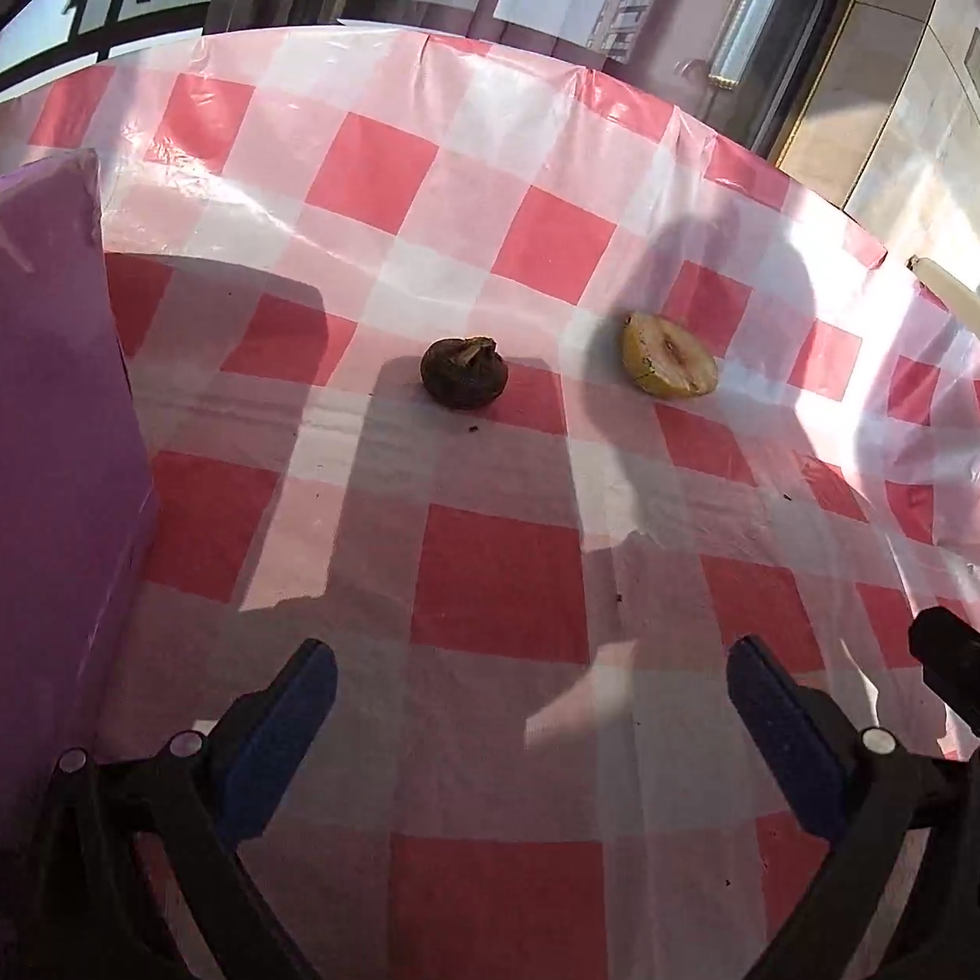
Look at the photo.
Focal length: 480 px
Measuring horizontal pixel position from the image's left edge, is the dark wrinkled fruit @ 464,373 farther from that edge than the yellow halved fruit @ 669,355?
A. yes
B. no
B.
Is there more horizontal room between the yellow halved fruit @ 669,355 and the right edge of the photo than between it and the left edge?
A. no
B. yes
A.
